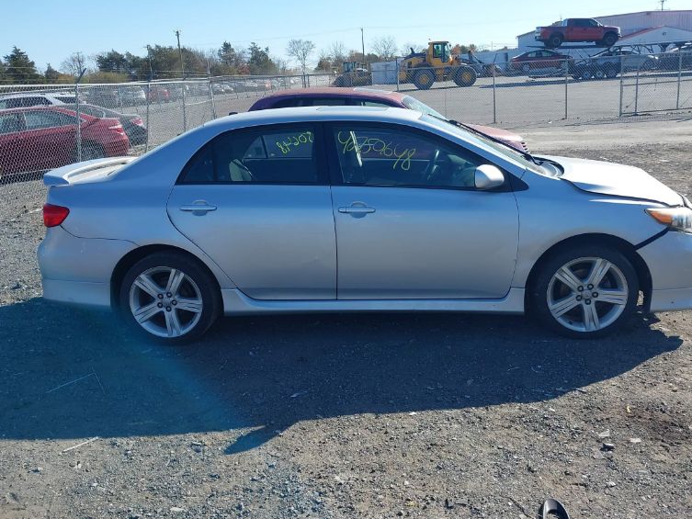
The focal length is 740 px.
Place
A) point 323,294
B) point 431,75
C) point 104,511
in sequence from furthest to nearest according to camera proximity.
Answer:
point 431,75
point 323,294
point 104,511

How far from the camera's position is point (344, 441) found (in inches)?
159

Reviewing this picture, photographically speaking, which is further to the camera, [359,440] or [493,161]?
[493,161]

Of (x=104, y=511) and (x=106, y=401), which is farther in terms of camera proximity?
(x=106, y=401)

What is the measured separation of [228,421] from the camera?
4.32 meters

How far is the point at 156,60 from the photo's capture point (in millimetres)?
49753

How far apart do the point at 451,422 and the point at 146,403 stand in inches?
73.4

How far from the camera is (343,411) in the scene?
438cm

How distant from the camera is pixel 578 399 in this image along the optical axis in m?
4.40

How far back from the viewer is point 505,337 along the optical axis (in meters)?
5.37

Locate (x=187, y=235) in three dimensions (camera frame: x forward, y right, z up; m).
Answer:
(5.25, -1.12, 0.17)

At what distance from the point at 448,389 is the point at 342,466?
105cm

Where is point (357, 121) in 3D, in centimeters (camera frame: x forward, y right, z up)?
(536, 8, 100)

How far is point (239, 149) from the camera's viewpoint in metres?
5.43

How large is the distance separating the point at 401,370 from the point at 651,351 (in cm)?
173

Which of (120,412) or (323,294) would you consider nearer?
(120,412)

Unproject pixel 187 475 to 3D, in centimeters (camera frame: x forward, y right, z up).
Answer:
(377, -80, -109)

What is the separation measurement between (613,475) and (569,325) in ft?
5.66

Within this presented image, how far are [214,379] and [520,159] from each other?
9.08 ft

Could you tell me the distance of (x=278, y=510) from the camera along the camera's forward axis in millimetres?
3442

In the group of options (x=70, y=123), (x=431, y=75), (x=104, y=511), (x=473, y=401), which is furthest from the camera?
(x=431, y=75)

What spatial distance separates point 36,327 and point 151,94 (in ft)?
40.4

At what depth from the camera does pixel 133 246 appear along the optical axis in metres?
5.32
